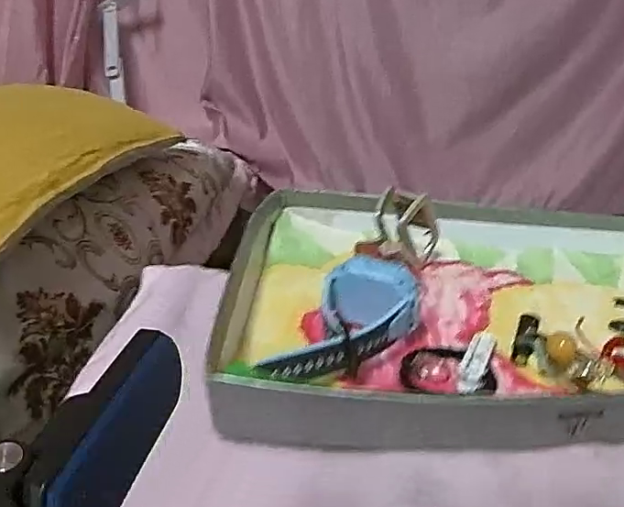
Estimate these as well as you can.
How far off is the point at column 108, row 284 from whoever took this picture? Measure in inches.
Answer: 25.6 in
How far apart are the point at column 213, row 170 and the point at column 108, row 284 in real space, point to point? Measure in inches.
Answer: 18.8 in
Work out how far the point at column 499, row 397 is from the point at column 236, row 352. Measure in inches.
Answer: 5.4 in
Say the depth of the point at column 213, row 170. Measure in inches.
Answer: 42.7 in
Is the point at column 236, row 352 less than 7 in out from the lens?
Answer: No
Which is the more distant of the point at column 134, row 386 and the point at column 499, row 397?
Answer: The point at column 499, row 397
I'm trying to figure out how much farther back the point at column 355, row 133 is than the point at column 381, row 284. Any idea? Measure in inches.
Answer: 42.1 in
